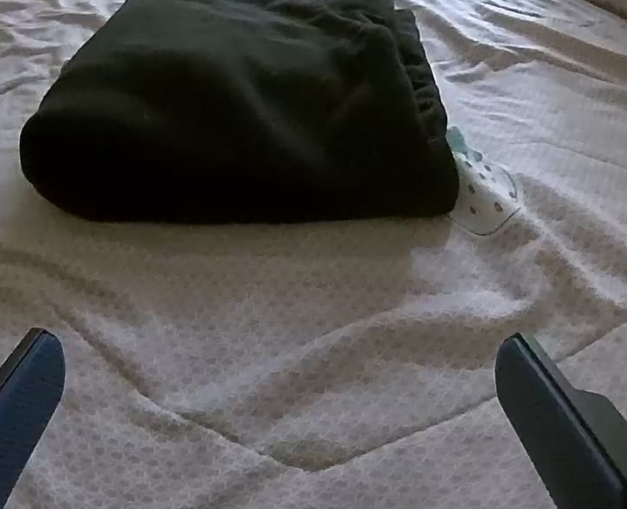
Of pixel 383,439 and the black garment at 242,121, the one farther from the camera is the black garment at 242,121.
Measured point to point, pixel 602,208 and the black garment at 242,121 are 0.176 meters apart.
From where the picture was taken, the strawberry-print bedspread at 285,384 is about 0.173 meters away.
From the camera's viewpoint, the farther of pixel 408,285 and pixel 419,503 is pixel 408,285.
